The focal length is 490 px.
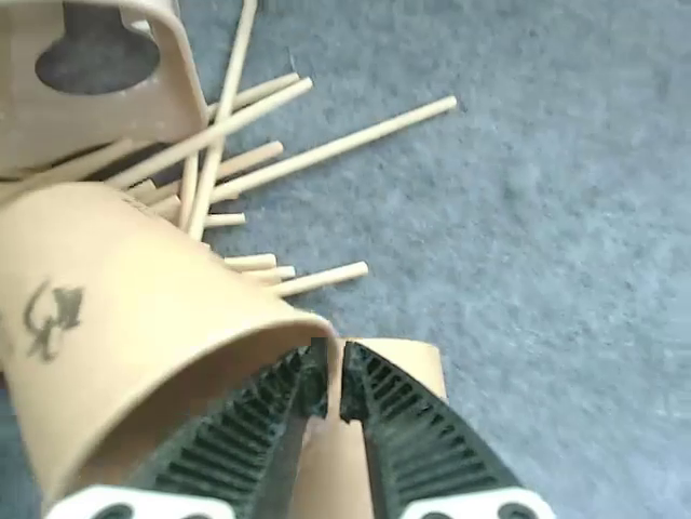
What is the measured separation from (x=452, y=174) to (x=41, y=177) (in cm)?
16.7

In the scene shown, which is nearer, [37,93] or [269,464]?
[269,464]

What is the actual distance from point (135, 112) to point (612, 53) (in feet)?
0.760

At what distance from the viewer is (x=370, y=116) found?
22.3 centimetres

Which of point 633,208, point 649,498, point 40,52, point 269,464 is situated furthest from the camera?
point 633,208

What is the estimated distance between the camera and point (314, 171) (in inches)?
8.39

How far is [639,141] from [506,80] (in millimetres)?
73

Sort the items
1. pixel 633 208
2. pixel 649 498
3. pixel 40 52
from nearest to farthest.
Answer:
pixel 40 52, pixel 649 498, pixel 633 208

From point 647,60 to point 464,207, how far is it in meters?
0.134

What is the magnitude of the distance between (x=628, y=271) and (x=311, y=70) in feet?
0.568

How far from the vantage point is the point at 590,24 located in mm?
253

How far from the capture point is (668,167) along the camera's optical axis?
24.2 centimetres

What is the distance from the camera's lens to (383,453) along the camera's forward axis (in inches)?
3.43

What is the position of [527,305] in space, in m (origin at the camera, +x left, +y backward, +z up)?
(-0.075, -0.215, -0.020)

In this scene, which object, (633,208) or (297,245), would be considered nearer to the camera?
(297,245)

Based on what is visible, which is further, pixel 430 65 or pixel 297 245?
pixel 430 65

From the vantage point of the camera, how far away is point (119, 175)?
18.7cm

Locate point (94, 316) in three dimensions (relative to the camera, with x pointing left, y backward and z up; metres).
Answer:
(0.061, -0.113, -0.013)

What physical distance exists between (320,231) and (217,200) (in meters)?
0.044

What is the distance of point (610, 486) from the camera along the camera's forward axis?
206 millimetres

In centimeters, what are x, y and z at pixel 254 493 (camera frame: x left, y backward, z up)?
(1.7, -8.0, -3.8)

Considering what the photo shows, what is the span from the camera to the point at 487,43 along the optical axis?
0.789 feet

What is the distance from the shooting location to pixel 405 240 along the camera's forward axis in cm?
21.3
